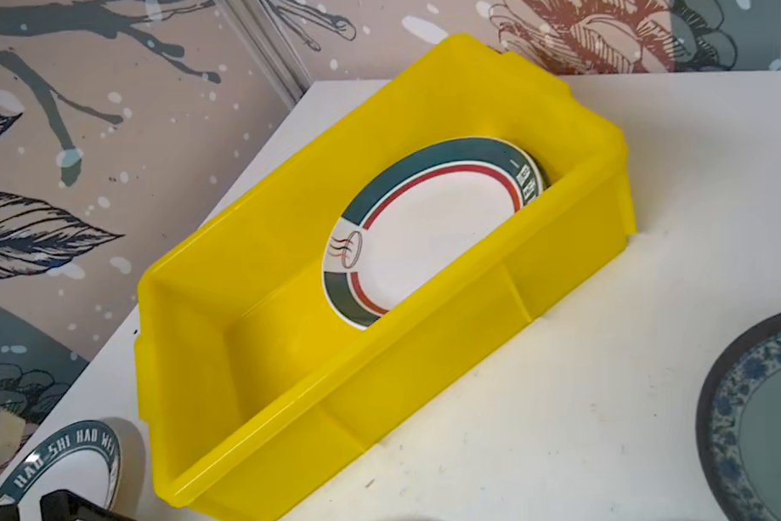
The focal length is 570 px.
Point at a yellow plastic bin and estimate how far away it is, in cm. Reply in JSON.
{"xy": [249, 340], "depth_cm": 55.3}
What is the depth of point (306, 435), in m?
0.377
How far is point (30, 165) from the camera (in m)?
0.641
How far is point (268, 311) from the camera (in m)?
0.563
